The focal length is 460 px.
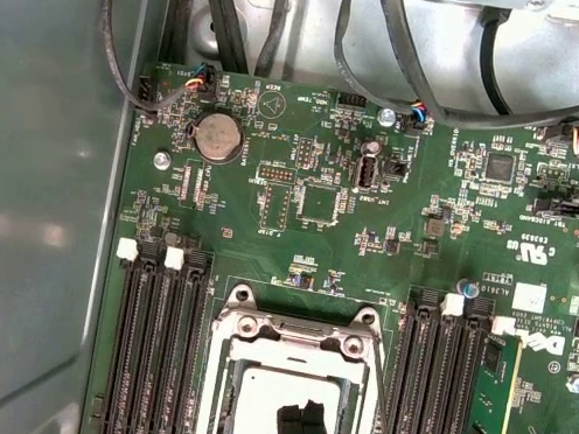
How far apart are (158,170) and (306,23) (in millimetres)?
98

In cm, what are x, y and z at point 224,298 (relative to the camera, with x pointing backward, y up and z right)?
(-20.4, -3.6, -2.9)

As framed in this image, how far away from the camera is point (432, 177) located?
0.205 meters

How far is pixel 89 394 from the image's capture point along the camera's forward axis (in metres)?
0.203

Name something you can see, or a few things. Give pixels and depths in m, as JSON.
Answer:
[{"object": "cpu cover", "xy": [290, 334], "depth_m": 0.197}]

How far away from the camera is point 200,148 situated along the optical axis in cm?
20.1

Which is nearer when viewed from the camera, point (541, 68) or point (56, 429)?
point (56, 429)

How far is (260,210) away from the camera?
0.672ft

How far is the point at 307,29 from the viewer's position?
8.70 inches

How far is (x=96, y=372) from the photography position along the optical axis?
0.202m

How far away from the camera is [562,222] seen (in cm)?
20.4

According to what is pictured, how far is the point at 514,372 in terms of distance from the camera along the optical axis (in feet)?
0.556

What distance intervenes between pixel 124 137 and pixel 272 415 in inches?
5.43

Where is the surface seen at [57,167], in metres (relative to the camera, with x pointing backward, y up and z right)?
(-0.154, 0.017, -0.079)

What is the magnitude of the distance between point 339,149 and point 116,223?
0.345 ft

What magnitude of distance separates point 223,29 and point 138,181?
0.265ft

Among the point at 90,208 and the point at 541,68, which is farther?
the point at 541,68

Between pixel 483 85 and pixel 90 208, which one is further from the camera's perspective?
pixel 483 85
